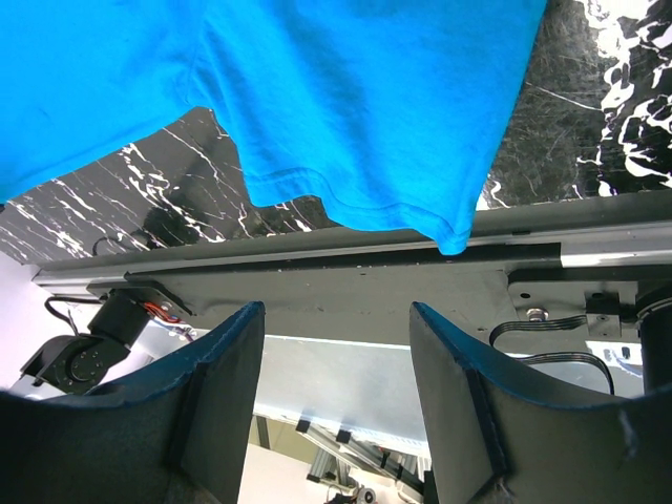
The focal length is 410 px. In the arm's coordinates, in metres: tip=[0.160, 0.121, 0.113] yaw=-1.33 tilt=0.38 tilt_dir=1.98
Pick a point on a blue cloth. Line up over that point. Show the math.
Blue cloth: pixel (372, 105)
Spot straight below the gripper: (411, 141)
Offset right in the picture ≈ -0.021 m
Offset up in the picture ≈ 0.016 m
Picture right, in the arm's axes = (cos(yaw), sin(yaw)) = (cos(-1.33), sin(-1.33)) = (0.238, -0.971)
Picture up, in the arm's axes = (-sin(yaw), cos(yaw)) = (0.971, 0.238)
Move = offset right × picture right + offset up × picture up = -0.021 × (0.238, -0.971) + 0.016 × (0.971, 0.238) = (0.011, 0.024) m
Goal = tip + move = (0.160, 0.121) + (0.011, 0.024) = (0.171, 0.145) m
Distance to move = √(0.011² + 0.024²) = 0.026 m
Lined up already (within 0.02 m)? 0.026 ≥ 0.02, so no
